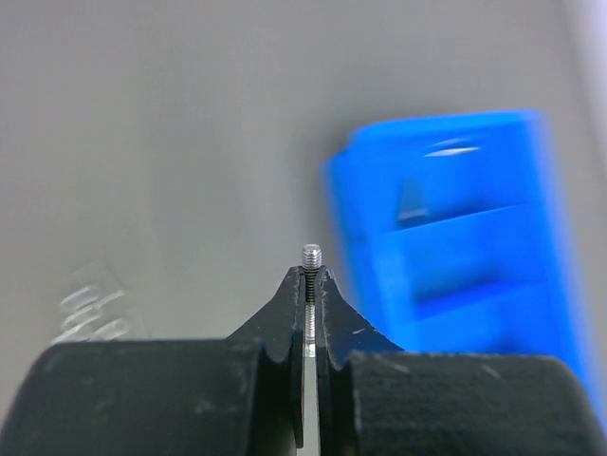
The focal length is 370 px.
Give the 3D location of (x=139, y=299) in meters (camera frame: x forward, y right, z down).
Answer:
(0.314, -0.144, 0.061)

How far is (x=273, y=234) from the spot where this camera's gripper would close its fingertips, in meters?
0.216

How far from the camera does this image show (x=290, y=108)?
38.3 cm

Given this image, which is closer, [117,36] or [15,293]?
[15,293]

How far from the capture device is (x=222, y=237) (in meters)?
0.344

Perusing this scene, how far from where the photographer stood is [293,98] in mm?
385

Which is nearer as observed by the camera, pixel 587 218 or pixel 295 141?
pixel 295 141

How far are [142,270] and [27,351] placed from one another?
101 mm

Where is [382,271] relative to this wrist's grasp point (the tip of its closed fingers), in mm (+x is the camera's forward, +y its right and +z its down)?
(163, 62, 17)

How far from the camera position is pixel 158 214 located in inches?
12.89

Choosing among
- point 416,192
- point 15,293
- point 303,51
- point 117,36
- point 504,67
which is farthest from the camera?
point 504,67

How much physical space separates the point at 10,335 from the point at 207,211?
17.7cm

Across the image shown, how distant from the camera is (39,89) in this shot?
0.305m

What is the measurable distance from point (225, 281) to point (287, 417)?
0.289m

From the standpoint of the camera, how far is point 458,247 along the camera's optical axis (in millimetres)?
435

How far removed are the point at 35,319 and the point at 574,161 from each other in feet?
2.190

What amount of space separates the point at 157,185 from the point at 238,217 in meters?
0.077

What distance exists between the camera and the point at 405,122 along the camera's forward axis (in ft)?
1.096

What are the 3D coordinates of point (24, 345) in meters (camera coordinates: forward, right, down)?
(0.283, -0.219, 0.090)

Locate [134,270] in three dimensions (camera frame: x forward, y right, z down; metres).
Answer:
(0.315, -0.149, 0.036)

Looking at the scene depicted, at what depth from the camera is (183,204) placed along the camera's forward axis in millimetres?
335

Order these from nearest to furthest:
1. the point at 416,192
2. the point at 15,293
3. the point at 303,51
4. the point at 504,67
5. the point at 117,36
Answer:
the point at 15,293
the point at 117,36
the point at 303,51
the point at 416,192
the point at 504,67

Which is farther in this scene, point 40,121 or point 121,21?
point 121,21

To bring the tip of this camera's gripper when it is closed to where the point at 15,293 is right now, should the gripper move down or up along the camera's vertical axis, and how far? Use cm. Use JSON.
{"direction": "down", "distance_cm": 3.1}

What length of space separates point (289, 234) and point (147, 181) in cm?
13.9

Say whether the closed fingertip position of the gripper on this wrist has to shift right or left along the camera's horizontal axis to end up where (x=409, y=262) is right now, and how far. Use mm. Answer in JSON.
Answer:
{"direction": "right", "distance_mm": 110}

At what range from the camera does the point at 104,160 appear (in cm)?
31.7
